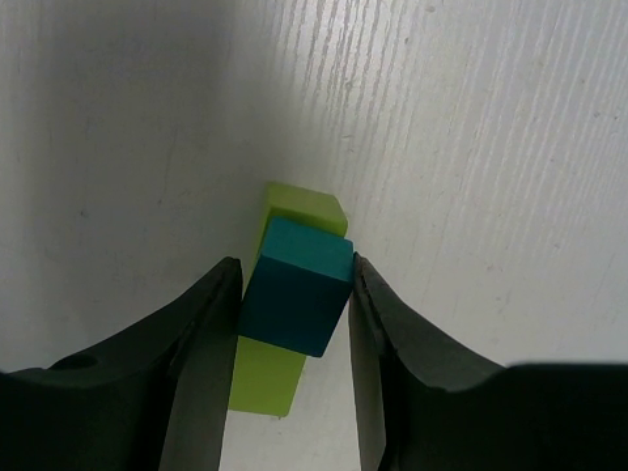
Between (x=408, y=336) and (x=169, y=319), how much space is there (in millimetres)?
44

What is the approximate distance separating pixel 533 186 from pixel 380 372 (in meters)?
0.129

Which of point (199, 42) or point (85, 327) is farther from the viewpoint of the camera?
point (85, 327)

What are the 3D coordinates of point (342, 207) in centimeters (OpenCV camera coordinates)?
(1.0, -1.0, 17.8)

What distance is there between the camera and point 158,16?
146 millimetres

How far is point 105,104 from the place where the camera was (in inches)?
6.08

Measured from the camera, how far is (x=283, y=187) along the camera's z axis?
16.9cm

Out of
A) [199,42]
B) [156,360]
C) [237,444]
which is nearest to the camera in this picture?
[156,360]

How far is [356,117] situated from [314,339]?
73 mm

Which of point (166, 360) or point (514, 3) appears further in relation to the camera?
point (514, 3)

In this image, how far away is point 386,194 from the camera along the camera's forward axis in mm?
178

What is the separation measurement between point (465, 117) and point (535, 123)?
2.6cm

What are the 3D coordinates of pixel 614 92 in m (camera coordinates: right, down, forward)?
(0.104, -0.049, 0.172)

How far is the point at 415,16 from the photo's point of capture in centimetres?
15.5

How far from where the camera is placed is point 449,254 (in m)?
0.190

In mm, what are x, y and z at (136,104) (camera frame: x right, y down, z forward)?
(-54, -40, 155)

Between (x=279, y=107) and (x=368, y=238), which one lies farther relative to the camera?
(x=368, y=238)

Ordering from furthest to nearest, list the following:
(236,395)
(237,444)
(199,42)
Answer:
(237,444) > (236,395) > (199,42)

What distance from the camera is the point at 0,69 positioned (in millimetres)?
147

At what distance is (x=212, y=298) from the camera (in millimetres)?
111

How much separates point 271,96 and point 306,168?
26 millimetres

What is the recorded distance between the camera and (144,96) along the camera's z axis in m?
0.155
